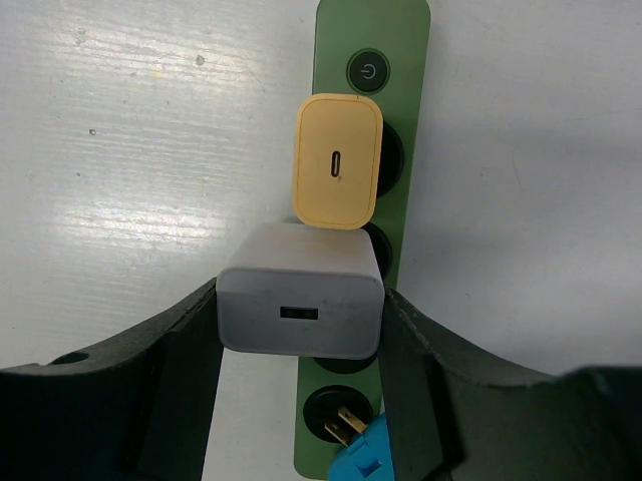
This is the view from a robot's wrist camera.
the green power strip located at x=371, y=49 from gripper fingertips (inches):
3.9
side offset the blue plug located at x=366, y=458 (inches):
1.2 right
